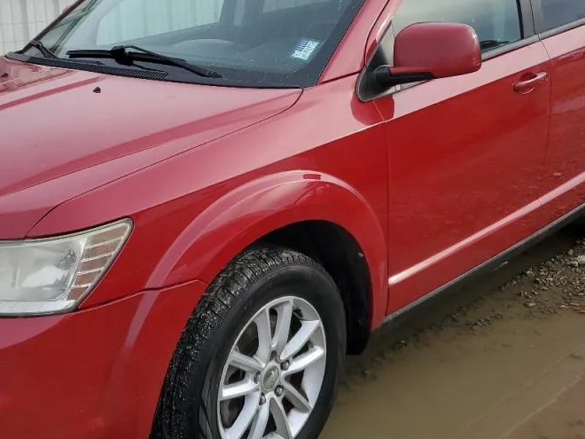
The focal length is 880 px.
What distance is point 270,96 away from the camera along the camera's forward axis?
2.74 meters

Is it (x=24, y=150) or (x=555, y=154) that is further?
(x=555, y=154)

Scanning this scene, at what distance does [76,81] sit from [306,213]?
977 millimetres

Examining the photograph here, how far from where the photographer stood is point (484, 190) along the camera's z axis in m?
3.51

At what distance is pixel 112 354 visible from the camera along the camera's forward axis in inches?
87.3

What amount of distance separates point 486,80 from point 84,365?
2.00 metres

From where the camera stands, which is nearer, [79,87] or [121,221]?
[121,221]

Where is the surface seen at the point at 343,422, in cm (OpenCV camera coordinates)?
(18, 72, 319)

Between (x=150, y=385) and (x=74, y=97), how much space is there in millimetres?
1022

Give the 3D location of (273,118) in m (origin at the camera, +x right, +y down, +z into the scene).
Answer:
(-0.06, -0.30, 2.64)

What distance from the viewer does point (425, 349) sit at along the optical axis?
148 inches

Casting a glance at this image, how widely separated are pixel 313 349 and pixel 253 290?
44 centimetres

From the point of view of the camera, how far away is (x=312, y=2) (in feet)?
10.4

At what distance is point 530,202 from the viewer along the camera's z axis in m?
3.85

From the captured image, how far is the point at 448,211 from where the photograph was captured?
3315 mm

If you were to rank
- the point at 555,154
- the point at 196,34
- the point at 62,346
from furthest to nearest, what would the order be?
the point at 555,154 > the point at 196,34 > the point at 62,346

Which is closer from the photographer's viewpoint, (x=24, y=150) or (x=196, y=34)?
(x=24, y=150)

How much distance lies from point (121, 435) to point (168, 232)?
541mm

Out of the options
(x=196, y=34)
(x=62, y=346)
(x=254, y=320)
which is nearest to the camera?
(x=62, y=346)

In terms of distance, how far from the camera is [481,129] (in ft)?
11.2

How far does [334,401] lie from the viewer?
3.00 metres

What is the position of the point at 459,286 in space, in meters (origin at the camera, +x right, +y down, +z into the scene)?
(0.66, 0.26, 3.56)

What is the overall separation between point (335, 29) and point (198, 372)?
1271 mm
